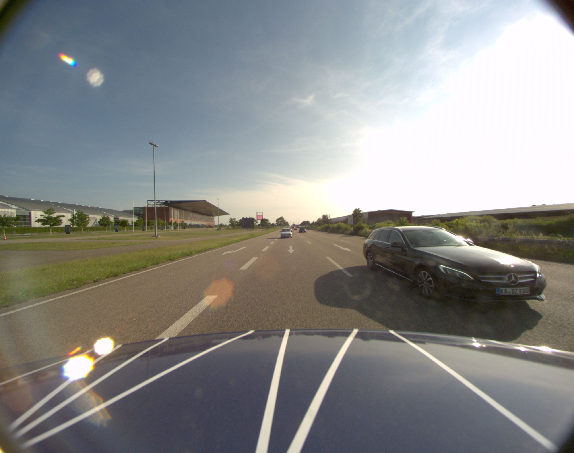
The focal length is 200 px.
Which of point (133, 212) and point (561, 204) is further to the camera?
point (133, 212)

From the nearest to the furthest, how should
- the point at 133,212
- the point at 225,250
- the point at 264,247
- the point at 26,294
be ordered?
the point at 26,294, the point at 225,250, the point at 264,247, the point at 133,212

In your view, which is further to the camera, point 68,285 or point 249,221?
point 249,221

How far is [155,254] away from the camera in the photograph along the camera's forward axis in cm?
1449

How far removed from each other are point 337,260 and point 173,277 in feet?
22.5

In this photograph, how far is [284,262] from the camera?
31.4 feet

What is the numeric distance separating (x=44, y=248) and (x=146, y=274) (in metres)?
27.5

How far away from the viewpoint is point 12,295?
19.0 ft

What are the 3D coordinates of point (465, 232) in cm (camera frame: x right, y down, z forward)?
(1049, 22, 1191)

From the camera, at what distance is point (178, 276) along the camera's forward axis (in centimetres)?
728

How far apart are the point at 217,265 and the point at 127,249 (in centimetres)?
2091

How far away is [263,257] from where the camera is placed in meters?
11.4

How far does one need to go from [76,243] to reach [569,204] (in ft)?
346

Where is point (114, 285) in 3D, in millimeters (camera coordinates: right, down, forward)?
(-5520, 1802, 6403)

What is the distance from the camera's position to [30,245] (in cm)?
2595

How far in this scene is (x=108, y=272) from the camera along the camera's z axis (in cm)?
843

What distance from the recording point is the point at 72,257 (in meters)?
17.7

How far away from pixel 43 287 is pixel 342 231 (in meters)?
35.5

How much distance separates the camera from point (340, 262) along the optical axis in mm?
8992

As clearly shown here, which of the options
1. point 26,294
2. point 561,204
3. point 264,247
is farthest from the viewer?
point 561,204

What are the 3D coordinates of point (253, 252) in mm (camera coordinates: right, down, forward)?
(-2418, 1610, 13958)

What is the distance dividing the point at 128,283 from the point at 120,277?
81 centimetres

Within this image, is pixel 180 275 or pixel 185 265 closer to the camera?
pixel 180 275
